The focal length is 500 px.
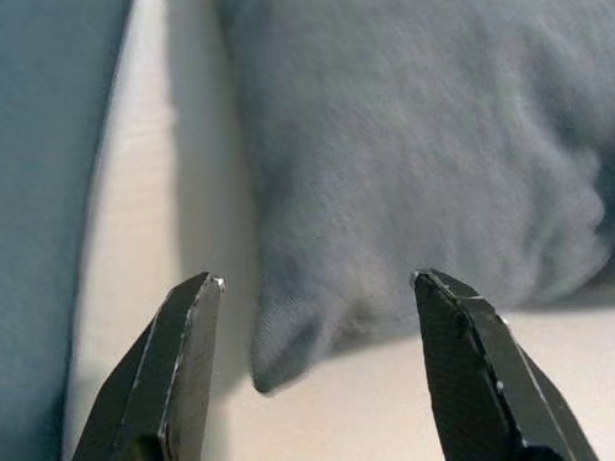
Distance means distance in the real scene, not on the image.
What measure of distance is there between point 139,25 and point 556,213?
0.283m

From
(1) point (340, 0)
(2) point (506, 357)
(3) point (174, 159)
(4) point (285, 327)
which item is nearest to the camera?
(2) point (506, 357)

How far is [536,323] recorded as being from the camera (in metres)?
0.213

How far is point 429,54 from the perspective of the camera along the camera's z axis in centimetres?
15.5

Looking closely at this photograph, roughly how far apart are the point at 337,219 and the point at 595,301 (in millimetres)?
131

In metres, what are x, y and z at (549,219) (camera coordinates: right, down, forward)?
(0.077, -0.004, 0.163)

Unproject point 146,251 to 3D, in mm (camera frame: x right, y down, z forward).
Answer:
(-73, 10, 224)

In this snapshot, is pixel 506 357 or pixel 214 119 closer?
pixel 506 357

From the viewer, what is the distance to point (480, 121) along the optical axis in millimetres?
148

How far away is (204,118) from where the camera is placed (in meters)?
0.275

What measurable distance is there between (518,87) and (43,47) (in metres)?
0.183

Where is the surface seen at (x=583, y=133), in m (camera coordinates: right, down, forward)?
(0.082, -0.029, 0.151)

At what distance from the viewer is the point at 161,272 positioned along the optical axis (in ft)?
0.712

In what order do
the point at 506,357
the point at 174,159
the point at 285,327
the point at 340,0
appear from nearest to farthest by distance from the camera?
the point at 506,357, the point at 285,327, the point at 340,0, the point at 174,159

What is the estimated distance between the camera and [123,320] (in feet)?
0.676

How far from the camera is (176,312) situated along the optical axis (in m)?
0.086

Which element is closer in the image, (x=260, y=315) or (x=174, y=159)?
(x=260, y=315)

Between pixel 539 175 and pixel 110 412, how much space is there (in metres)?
0.136

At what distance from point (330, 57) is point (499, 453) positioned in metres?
0.132

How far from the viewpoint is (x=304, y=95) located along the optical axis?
0.162 m

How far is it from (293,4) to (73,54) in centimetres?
11.3

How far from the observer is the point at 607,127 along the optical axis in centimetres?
15.1
